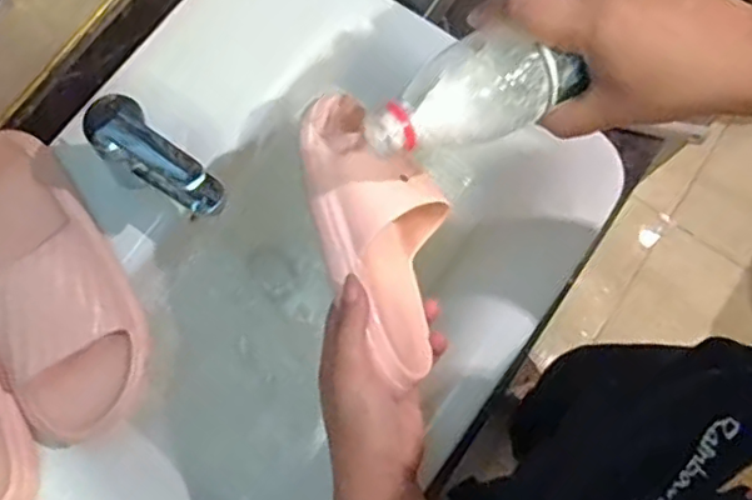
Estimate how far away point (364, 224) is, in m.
0.459
